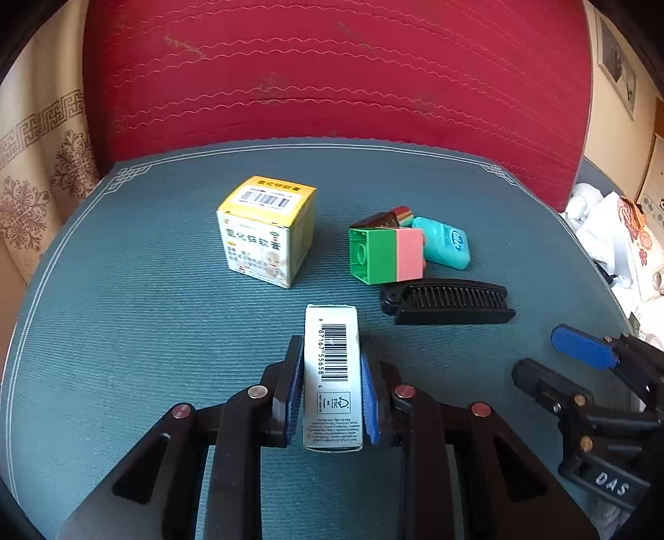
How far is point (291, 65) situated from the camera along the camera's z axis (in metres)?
0.326

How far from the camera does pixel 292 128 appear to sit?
0.404 meters

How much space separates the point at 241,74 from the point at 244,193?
364mm

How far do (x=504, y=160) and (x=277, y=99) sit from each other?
60.4 centimetres

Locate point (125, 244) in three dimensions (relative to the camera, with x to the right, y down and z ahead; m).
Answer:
(-0.184, -0.031, 0.178)

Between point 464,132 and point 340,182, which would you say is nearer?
point 340,182

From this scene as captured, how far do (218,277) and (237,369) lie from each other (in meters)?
0.068

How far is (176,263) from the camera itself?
169 mm

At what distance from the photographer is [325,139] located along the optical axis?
14.67 inches

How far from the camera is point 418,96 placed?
40.1cm

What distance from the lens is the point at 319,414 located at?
0.293 feet

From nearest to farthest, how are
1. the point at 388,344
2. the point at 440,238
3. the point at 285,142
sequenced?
the point at 388,344 → the point at 440,238 → the point at 285,142

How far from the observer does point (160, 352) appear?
12.2 cm

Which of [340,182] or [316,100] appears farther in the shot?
[316,100]

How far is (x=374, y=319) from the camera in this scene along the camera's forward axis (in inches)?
6.01

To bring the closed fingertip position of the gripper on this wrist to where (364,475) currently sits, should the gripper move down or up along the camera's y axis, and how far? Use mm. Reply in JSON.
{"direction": "down", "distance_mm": 57}

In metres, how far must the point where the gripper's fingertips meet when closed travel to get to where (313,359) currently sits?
0.029

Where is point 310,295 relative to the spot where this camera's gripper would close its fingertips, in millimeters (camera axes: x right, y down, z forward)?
(-10, -24, 30)

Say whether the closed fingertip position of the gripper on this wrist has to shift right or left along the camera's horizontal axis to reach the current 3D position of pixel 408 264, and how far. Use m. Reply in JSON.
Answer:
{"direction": "right", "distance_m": 0.049}

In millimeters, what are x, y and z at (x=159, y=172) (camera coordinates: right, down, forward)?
(-233, -147, 277)

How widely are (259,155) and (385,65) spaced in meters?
0.313

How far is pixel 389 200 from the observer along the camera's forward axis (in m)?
0.250

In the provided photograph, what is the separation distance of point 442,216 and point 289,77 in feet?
1.162

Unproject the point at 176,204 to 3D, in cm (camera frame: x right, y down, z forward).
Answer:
(-15.4, -7.5, 22.1)

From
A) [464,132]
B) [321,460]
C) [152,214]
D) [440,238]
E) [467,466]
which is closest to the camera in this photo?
[467,466]

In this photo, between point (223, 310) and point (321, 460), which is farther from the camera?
point (223, 310)

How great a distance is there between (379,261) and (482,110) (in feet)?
1.969
